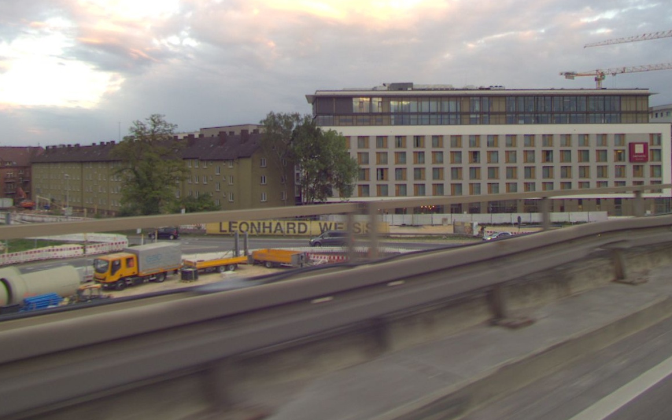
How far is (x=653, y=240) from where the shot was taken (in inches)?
269

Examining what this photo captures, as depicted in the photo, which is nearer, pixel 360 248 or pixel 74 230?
pixel 360 248

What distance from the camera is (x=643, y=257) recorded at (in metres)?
7.06

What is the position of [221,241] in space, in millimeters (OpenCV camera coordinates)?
(-13949, 3710, 69856)

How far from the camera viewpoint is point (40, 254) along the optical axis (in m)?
54.5

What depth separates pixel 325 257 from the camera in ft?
178

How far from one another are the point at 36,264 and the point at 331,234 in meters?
30.6

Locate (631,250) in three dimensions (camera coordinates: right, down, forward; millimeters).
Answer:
(3422, 435, 7002)

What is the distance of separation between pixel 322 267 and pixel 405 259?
1128cm

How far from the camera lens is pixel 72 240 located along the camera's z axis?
67063mm

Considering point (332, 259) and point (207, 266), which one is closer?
point (207, 266)

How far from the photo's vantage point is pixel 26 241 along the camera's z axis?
62.8m

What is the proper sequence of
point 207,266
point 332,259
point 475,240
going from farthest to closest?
1. point 475,240
2. point 332,259
3. point 207,266

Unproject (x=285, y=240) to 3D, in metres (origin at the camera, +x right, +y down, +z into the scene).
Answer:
(-6.45, 3.60, 72.55)

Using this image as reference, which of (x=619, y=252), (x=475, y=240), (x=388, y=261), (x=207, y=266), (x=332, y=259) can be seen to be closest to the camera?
(x=619, y=252)

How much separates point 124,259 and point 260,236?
31.6 m

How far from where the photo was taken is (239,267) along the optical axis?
53.7 m

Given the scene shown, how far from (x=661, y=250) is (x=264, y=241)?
6442 cm

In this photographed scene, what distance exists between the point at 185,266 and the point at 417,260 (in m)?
22.9

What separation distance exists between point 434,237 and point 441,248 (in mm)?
9673

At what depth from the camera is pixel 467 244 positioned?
70.6 m

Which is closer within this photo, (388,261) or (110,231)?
(388,261)

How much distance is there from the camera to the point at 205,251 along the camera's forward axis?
63188 mm
